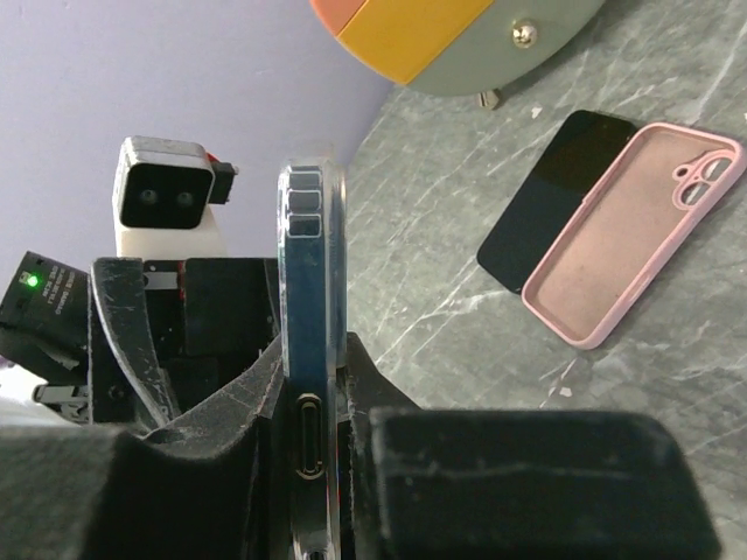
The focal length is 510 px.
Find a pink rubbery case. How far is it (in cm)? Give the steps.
Pixel: (676, 168)
Endpoints: (546, 325), (706, 133)
Apparent size = sqrt((706 - 546)^2 + (325 - 133)^2) = 250 px
True size: about 15.4 cm
Distance from the camera = focal length * true size / apparent size = 510 * 15.4 / 250 = 31.4 cm
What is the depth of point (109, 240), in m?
0.730
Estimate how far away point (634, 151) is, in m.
0.346
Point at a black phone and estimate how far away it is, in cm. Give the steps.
Pixel: (594, 134)
Endpoints: (493, 274), (608, 115)
Apparent size = sqrt((608 - 493)^2 + (274 - 115)^2) = 196 px
True size: about 14.6 cm
Distance from the camera = focal length * true size / apparent size = 510 * 14.6 / 196 = 38.0 cm
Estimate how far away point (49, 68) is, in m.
0.624
